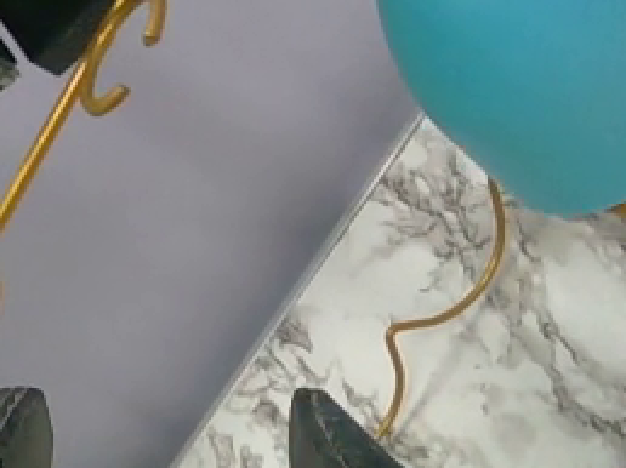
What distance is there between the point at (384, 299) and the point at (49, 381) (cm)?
It comes to 23.6 centimeters.
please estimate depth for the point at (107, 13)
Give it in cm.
Its depth is about 27.4 centimeters.
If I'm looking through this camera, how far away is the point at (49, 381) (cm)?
Approximately 63.9 centimeters.
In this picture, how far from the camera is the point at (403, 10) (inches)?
It's 10.8 inches away.
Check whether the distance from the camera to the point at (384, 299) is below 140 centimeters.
Yes
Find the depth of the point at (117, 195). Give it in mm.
Maybe 610 millimeters.
